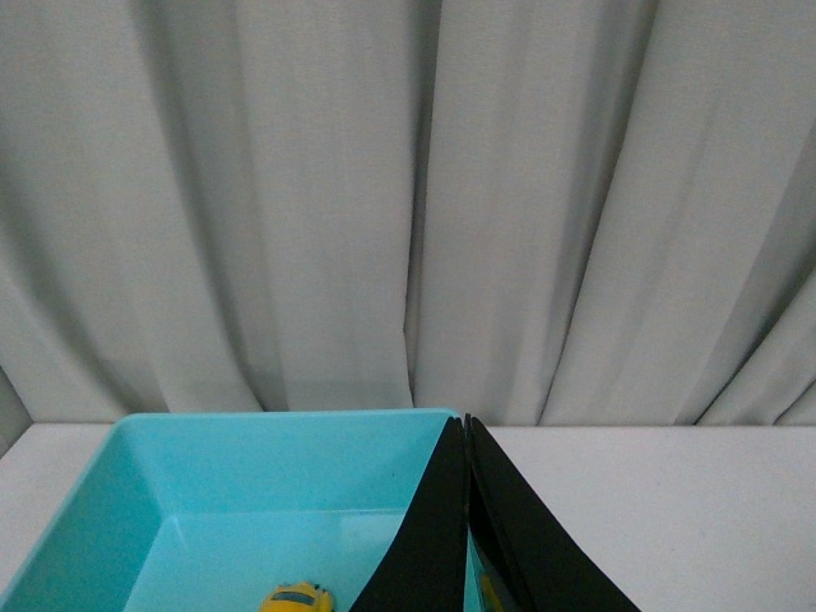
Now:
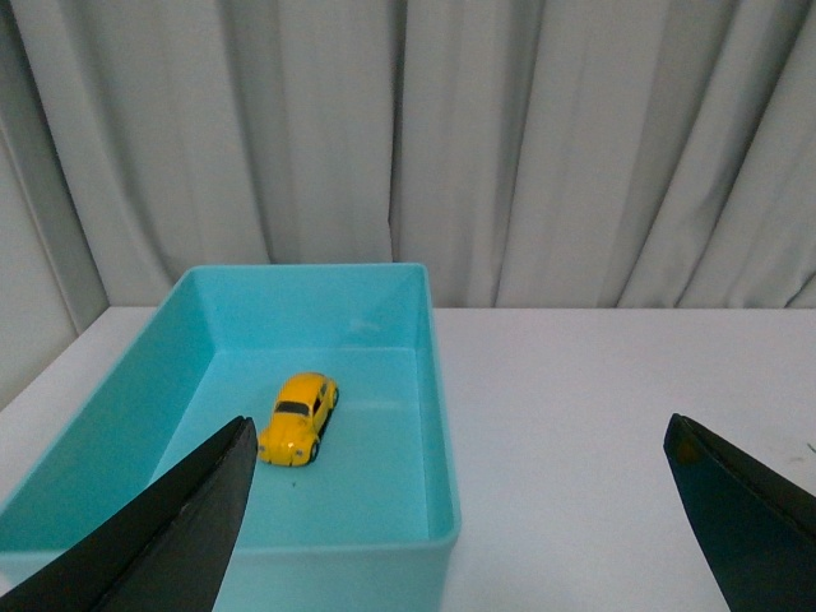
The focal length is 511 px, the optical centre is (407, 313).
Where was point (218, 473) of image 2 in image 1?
on the gripper
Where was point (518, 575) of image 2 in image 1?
out of view
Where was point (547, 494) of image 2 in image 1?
hidden
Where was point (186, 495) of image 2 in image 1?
on the gripper
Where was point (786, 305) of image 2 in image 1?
out of view
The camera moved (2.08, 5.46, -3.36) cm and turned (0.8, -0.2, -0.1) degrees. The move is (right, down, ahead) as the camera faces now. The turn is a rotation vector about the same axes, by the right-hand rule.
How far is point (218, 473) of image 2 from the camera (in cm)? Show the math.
Same point in image 1: it moves with the camera, so can't triangulate
Depth by eye ≈ 8.2 cm
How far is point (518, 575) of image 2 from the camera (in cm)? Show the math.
Same point in image 1: out of view, so can't triangulate
Depth by eye ≈ 34.4 cm
